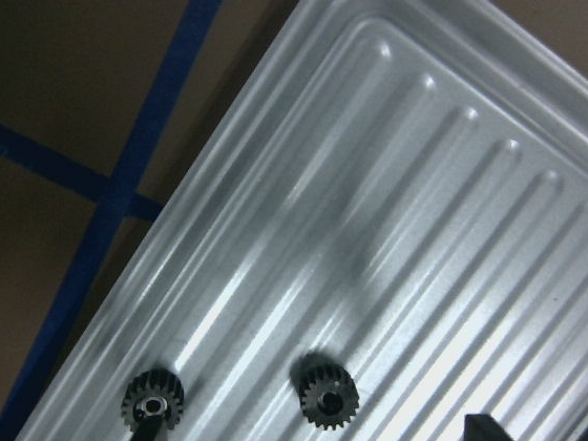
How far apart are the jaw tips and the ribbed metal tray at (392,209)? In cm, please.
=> The ribbed metal tray at (392,209) is located 8.1 cm from the end effector's fingertips.
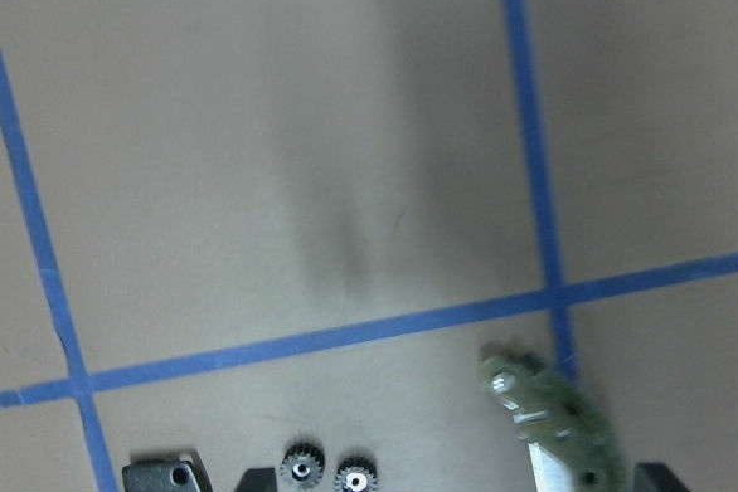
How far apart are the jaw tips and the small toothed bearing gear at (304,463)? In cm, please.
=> The small toothed bearing gear at (304,463) is located 14.5 cm from the end effector's fingertips.
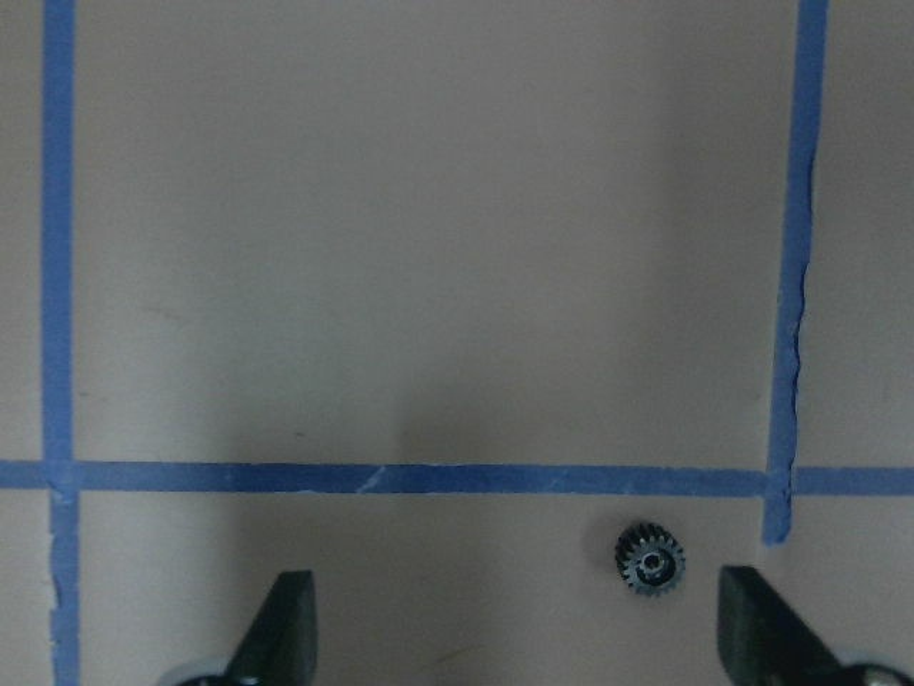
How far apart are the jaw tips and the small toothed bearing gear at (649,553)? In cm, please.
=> The small toothed bearing gear at (649,553) is located 8.2 cm from the end effector's fingertips.
